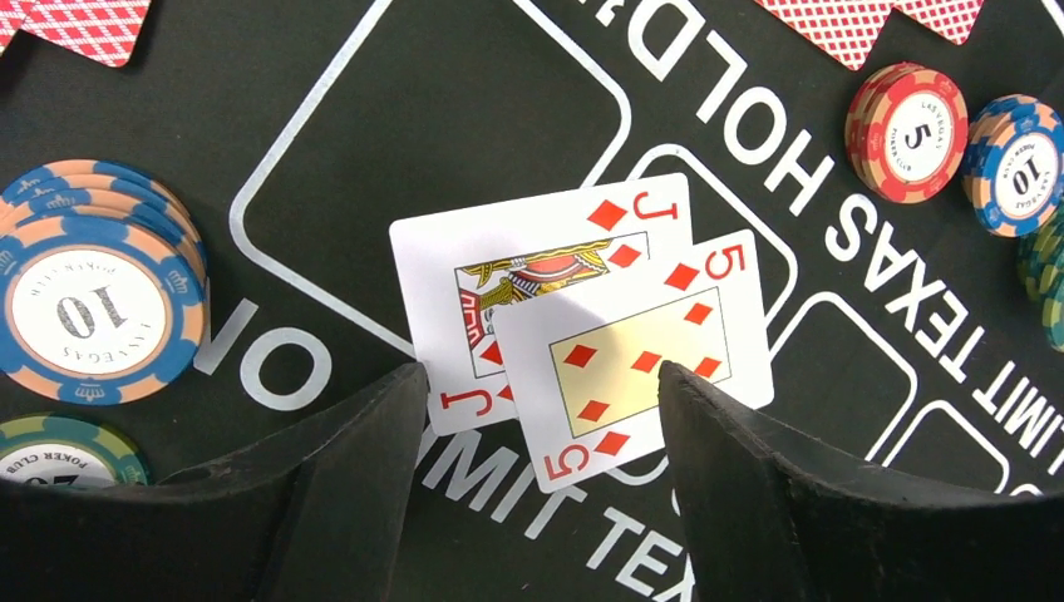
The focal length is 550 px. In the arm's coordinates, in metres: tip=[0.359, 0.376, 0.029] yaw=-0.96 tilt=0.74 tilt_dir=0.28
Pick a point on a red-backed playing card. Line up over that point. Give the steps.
Red-backed playing card: pixel (94, 28)
Where the gripper would land: (522, 391)
Error right in the image ≈ -0.095 m
Error up in the image ≈ 0.089 m
Image right, in the arm's axes = (cos(yaw), sin(yaw)) = (cos(-0.96), sin(-0.96)) = (0.574, -0.819)
Image up, in the arm's axes = (-sin(yaw), cos(yaw)) = (0.819, 0.574)
Move = error right · image right + error up · image up = -0.095 · (0.574, -0.819) + 0.089 · (0.819, 0.574) = (0.018, 0.129) m
New position = tip + move = (0.359, 0.376) + (0.018, 0.129) = (0.377, 0.505) m
Length of the move = √(0.018² + 0.129²) = 0.130 m
Already lined up (within 0.02 m)? 0.130 ≥ 0.02, so no
